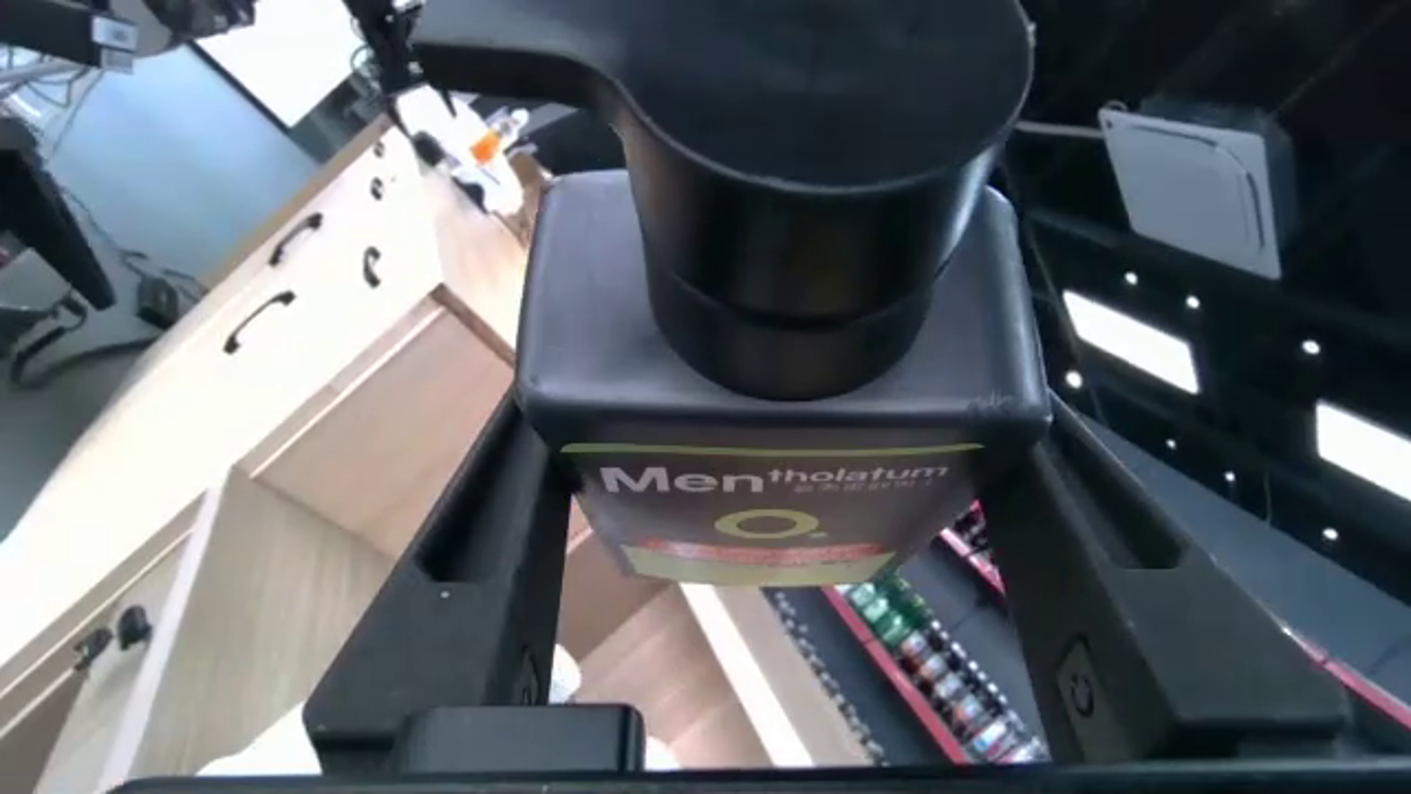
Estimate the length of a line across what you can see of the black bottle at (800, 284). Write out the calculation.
Real size ≈ 6.3 cm
Edge pixels: (525, 298), (1022, 274)
Apparent size = √((1022 − 525)² + (298 − 274)²) = 498 px
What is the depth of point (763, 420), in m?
0.084
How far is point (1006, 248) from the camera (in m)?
0.090
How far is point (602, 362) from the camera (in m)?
0.085
